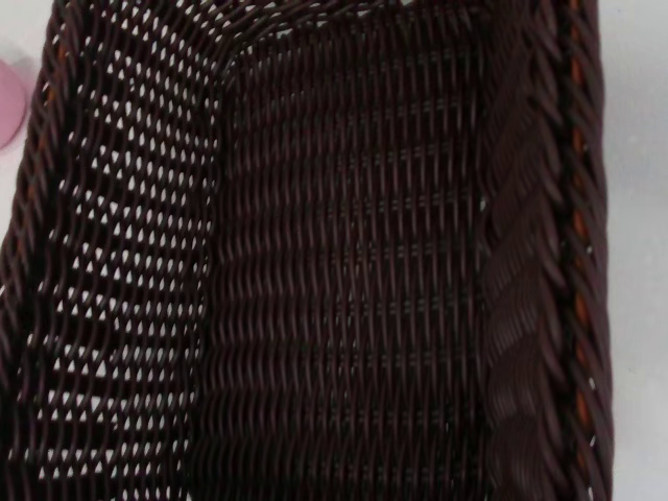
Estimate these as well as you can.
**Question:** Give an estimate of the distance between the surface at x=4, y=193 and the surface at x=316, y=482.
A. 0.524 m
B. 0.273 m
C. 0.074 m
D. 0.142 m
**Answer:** B. 0.273 m

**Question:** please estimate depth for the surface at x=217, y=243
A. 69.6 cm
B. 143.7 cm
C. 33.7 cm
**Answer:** C. 33.7 cm

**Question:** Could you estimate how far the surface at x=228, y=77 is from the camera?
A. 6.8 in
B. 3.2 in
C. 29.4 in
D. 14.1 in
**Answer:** D. 14.1 in

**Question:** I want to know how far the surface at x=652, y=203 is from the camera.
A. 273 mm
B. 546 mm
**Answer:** A. 273 mm

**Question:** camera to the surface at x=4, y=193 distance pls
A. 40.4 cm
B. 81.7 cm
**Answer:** A. 40.4 cm

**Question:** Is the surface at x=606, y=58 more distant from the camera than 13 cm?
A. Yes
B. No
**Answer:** A. Yes

